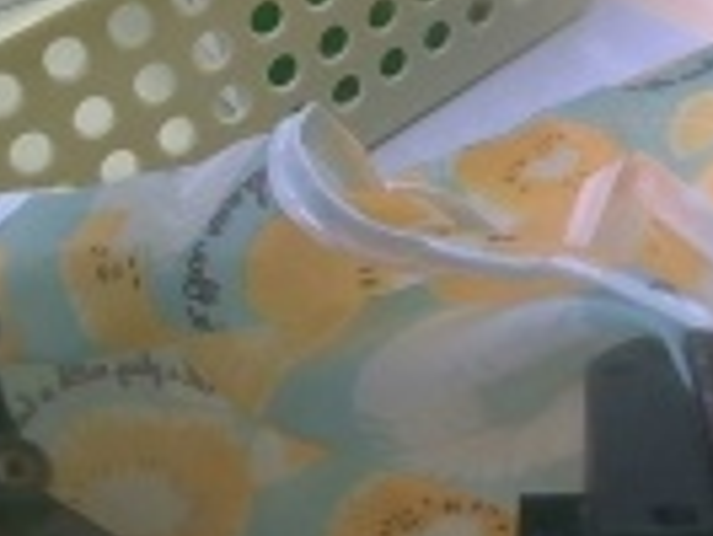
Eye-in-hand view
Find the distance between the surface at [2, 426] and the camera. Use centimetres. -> 17.3 cm
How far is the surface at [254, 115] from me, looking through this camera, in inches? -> 11.5 in
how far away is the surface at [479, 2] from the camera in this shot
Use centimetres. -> 32.3 cm
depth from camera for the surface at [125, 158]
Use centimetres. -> 27.8 cm
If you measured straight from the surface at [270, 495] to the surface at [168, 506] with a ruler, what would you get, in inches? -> 0.8 in
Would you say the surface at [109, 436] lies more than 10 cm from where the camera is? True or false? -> true
